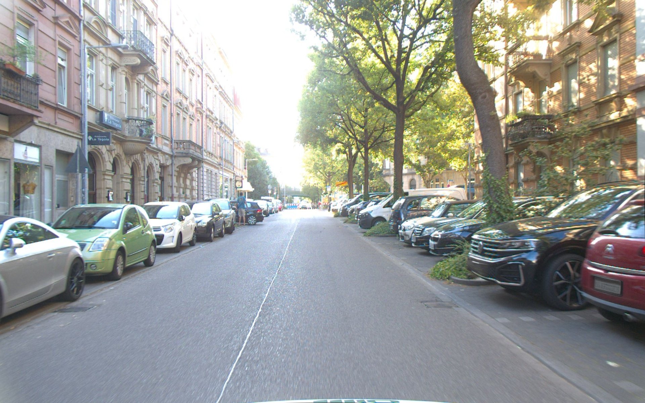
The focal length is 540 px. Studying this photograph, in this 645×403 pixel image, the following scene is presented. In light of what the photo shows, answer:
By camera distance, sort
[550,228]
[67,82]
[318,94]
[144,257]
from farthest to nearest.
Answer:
[318,94] > [67,82] > [144,257] > [550,228]

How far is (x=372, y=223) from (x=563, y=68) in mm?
10342

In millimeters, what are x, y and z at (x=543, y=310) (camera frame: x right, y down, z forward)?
(2928, 1451, 7353)

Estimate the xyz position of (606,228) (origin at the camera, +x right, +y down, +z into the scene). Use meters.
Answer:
(3.21, 0.34, 6.24)

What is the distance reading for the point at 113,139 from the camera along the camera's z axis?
25.3 m

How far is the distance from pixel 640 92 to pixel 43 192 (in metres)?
20.1

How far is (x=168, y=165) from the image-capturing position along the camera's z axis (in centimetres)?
3557

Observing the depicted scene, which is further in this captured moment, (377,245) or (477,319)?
(377,245)

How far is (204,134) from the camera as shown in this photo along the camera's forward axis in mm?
46889

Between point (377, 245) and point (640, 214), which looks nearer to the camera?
point (640, 214)

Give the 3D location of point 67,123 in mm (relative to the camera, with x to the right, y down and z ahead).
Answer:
(-9876, -2704, 20556)

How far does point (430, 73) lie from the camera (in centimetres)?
1963

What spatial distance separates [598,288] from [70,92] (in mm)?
20402

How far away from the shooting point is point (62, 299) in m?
8.40

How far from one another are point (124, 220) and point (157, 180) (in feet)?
72.0

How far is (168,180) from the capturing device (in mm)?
35670

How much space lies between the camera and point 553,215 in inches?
343

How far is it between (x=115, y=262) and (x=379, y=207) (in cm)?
1566

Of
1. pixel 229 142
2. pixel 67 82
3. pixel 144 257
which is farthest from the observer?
pixel 229 142

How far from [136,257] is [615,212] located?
9398 mm

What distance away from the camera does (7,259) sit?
22.0 ft

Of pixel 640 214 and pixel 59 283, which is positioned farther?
pixel 59 283

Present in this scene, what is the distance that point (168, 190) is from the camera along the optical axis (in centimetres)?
3564
